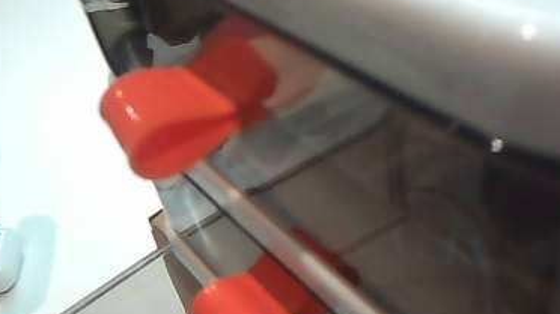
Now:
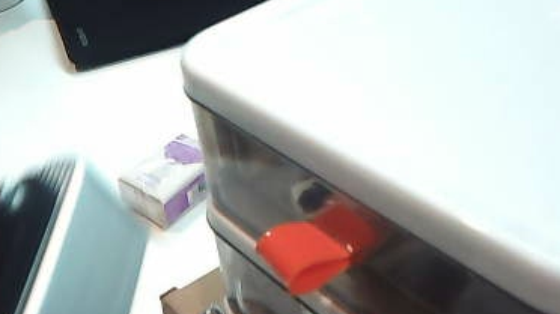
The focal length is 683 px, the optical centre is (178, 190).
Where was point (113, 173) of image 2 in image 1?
hidden
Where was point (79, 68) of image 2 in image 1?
out of view
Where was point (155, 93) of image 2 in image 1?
hidden
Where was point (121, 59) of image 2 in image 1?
out of view
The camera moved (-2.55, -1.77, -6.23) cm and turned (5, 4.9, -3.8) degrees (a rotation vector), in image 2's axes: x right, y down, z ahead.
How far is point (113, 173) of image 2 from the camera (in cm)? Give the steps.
Match in image 1: hidden, so can't triangulate
Depth: about 58.9 cm
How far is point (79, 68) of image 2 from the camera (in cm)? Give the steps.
Match in image 1: out of view, so can't triangulate
Depth: about 75.7 cm
